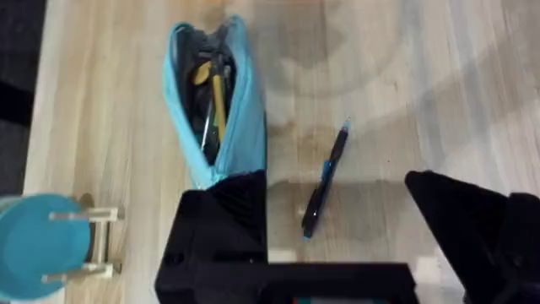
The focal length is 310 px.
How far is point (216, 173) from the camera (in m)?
0.284
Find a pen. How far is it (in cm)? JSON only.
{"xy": [325, 182], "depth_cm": 35.1}
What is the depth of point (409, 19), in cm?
37.3
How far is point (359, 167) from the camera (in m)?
0.352
